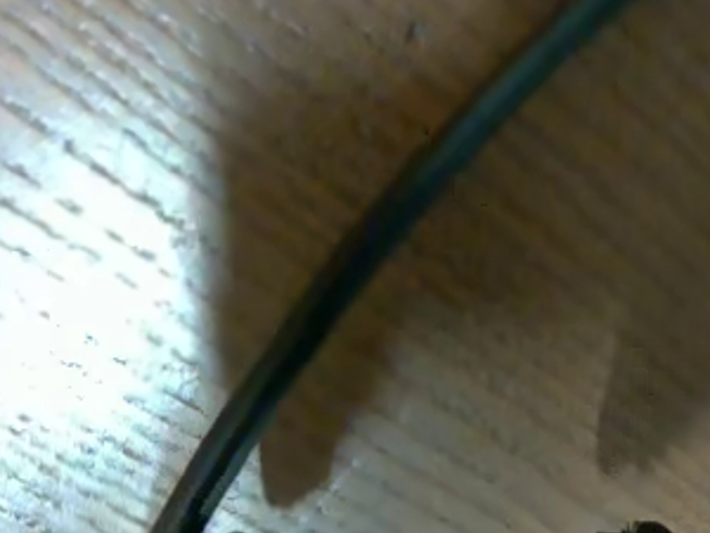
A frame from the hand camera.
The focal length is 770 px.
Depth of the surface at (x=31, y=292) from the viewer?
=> Its depth is about 9.6cm.
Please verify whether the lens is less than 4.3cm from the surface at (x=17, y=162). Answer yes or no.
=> No
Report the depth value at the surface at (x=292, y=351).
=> Roughly 9.9cm from the viewpoint.
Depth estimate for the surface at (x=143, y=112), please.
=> Looks like 9.0cm.
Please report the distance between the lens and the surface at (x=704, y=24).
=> 8.7cm or so.
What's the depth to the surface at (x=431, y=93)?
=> Its depth is about 8.9cm.
